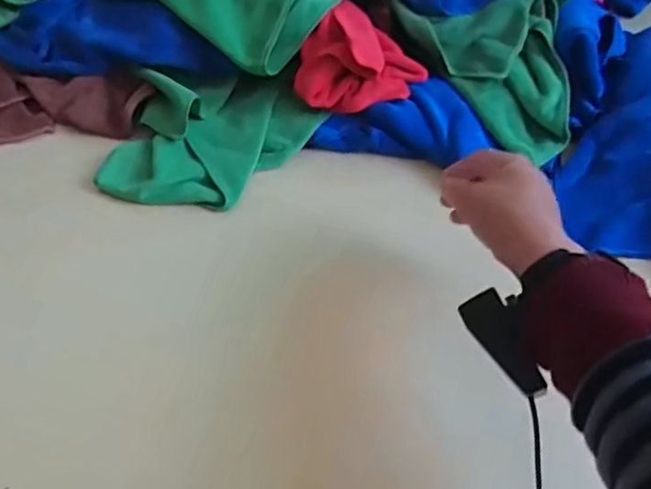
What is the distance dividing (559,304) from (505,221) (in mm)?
67

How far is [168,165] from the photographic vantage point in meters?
0.568

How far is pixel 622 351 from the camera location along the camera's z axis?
290 millimetres

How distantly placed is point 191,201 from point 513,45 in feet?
1.235

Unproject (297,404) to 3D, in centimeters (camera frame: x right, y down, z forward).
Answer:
(-2.2, 12.6, 45.8)

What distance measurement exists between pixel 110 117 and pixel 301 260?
0.283 metres

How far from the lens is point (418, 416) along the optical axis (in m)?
0.442

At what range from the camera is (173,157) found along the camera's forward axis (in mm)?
577

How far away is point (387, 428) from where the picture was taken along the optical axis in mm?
446

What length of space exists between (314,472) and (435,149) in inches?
13.22

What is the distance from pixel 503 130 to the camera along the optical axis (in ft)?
2.048

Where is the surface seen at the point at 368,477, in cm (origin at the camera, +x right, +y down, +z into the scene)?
(3.2, 17.5, 43.4)

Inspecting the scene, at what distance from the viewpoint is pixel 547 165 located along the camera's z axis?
0.603 m

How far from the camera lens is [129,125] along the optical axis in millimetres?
620

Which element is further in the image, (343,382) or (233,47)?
(233,47)

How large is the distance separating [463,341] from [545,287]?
0.384 feet

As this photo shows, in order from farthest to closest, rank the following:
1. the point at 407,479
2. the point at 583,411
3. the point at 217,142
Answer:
the point at 217,142 → the point at 407,479 → the point at 583,411

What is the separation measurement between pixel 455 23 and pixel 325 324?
375mm

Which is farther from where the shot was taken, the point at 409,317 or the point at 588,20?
the point at 588,20

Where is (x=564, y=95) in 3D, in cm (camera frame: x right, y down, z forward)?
(24.3, -15.1, 60.5)

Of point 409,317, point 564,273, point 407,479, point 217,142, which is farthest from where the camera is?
point 217,142

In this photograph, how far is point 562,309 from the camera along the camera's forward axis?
1.095 ft
